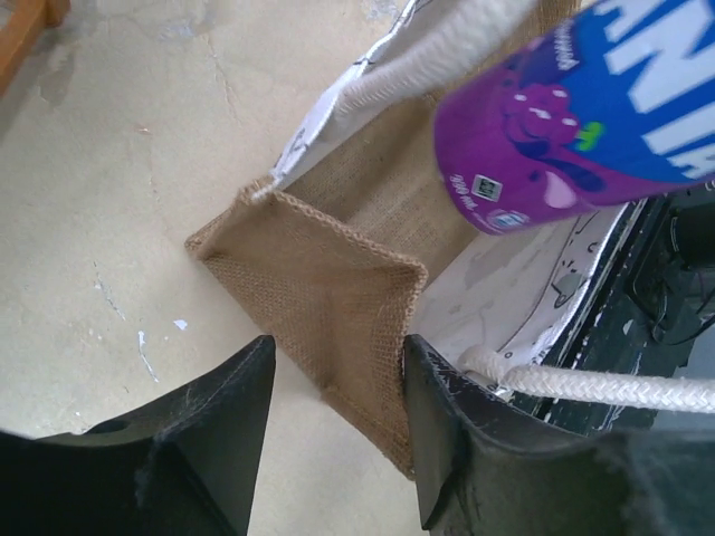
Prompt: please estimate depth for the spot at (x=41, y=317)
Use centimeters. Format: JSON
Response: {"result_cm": 22.8}

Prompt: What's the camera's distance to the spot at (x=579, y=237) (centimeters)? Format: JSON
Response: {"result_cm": 20.0}

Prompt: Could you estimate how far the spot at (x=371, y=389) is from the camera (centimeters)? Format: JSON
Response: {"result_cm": 16.4}

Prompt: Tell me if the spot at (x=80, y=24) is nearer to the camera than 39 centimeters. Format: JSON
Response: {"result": true}

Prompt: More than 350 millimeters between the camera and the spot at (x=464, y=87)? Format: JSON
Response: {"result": false}

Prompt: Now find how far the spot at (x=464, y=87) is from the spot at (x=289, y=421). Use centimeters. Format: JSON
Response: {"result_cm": 21.7}

